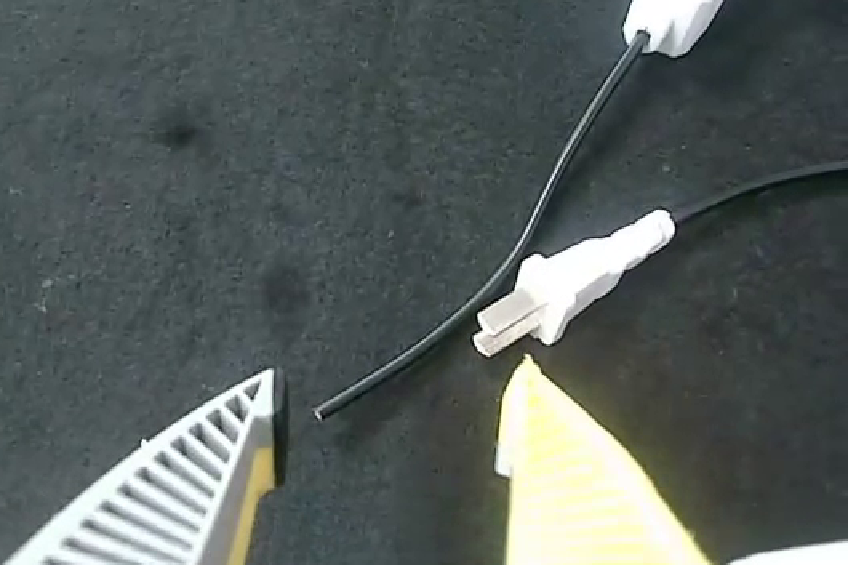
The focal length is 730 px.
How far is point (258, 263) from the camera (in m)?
0.19
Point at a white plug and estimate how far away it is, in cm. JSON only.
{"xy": [557, 285], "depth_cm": 15.9}
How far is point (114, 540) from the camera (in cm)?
8.6
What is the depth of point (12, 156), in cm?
22.4
